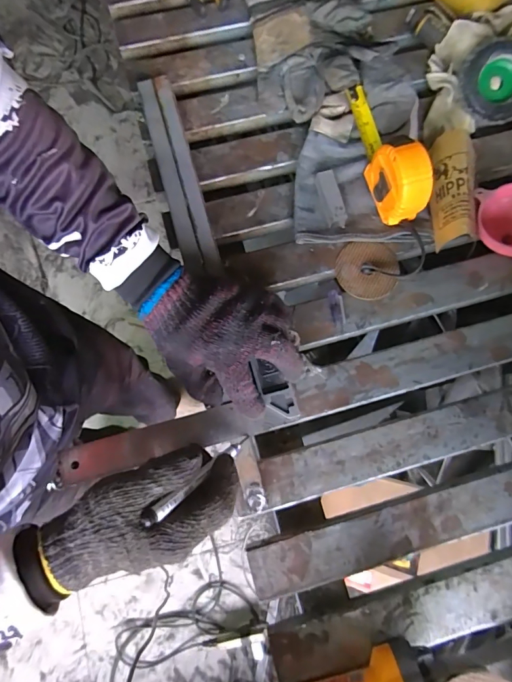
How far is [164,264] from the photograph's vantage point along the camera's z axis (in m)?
0.37

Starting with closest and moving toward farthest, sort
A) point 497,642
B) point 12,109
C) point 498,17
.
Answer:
point 12,109 < point 497,642 < point 498,17

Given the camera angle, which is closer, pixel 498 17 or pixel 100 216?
pixel 100 216

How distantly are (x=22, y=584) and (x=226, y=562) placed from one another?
984 mm

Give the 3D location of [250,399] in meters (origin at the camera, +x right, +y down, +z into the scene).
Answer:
(-0.005, 0.055, 0.369)

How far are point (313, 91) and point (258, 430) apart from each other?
40.1 cm

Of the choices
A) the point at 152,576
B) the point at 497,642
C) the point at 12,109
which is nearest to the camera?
the point at 12,109

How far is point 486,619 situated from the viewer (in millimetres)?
370

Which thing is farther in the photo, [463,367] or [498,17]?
[498,17]

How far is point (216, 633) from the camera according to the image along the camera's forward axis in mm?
1083

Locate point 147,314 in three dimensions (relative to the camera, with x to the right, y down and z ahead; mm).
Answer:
(-102, -25, 370)

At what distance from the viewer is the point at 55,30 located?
153.8 centimetres

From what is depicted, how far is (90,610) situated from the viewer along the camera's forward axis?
110.8 cm

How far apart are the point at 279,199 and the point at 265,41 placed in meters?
0.22

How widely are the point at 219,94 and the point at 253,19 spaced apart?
0.401 feet

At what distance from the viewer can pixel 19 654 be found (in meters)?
1.08

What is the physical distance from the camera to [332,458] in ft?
1.33

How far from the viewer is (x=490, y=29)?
497 millimetres

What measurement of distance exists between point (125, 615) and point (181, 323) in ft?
3.68

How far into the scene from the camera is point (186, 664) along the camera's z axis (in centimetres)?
107.0

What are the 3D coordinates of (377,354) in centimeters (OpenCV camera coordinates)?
(13.3, 1.5, 43.0)

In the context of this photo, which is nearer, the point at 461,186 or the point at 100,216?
the point at 100,216

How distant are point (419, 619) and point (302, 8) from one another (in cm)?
71.0
